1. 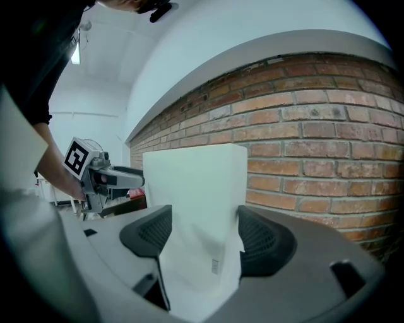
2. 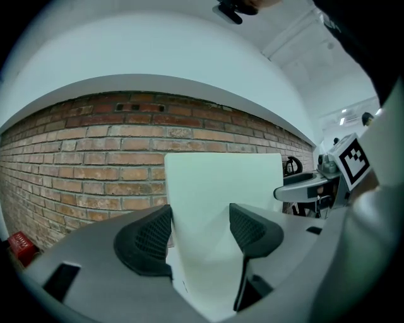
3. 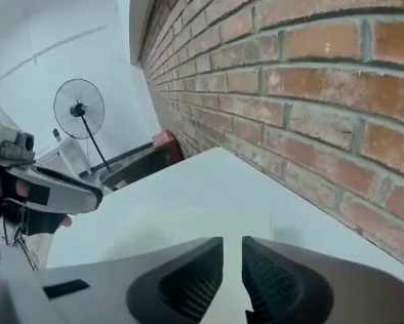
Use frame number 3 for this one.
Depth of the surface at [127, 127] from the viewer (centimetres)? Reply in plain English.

Its depth is about 256 cm.

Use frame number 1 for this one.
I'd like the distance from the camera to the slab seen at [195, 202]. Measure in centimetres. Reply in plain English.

Estimated at 10 cm.

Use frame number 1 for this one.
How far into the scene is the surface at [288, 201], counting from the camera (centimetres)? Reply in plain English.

The depth is 24 cm.

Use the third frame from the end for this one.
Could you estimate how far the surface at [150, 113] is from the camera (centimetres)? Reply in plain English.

That's 70 cm.

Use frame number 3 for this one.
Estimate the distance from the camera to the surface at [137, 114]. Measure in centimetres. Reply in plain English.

It's roughly 251 cm from the lens.

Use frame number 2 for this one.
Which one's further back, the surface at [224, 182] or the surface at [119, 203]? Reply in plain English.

I think the surface at [119, 203].

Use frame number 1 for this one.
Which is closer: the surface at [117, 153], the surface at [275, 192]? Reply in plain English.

The surface at [275, 192], by the look of it.

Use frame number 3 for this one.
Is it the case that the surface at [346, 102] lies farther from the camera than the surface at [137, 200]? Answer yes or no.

No.

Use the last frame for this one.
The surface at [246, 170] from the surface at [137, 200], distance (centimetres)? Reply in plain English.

Somewhere around 31 cm.

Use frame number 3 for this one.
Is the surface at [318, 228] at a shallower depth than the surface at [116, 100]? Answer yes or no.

Yes.

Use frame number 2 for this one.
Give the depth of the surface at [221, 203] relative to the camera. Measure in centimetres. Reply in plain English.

Around 10 cm.

